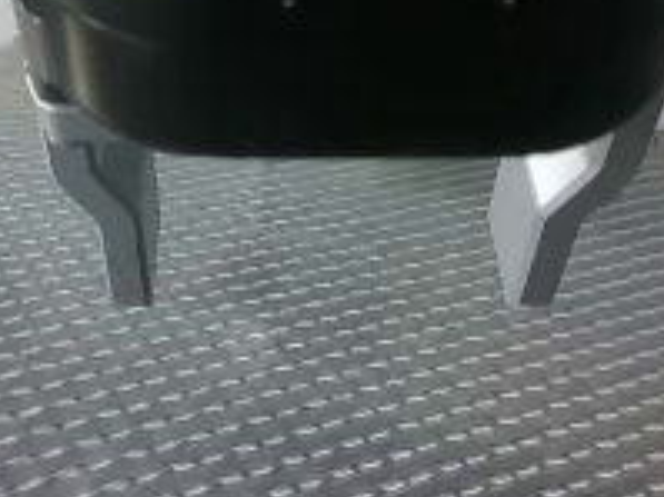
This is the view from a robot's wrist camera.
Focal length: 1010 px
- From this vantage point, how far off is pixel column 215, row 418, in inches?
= 16.7
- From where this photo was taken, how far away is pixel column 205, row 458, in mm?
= 401
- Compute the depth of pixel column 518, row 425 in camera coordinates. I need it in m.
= 0.443
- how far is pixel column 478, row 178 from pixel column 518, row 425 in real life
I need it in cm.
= 26.1
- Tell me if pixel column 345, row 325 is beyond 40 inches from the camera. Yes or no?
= No
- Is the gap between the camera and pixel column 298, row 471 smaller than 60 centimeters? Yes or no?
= Yes
